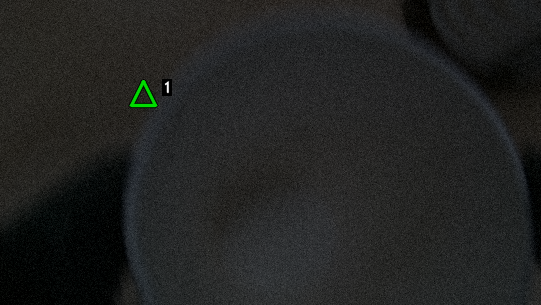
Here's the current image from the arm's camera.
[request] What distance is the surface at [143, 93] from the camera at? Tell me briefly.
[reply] From the viewpoint of this photo, the surface at [143, 93] is 0.192 meters away.
